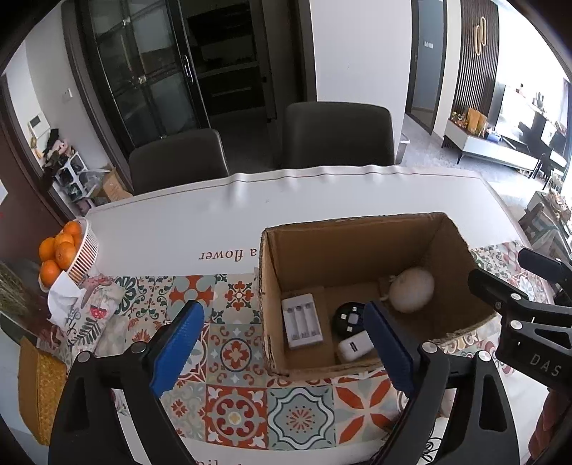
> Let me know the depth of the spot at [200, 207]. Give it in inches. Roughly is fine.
20 inches
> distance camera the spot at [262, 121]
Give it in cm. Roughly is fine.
252 centimetres
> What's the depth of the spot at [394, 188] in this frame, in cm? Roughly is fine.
48 centimetres
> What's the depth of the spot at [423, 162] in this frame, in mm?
1779 millimetres
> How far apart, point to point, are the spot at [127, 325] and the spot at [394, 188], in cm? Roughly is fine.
67 centimetres
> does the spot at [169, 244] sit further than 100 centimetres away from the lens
No
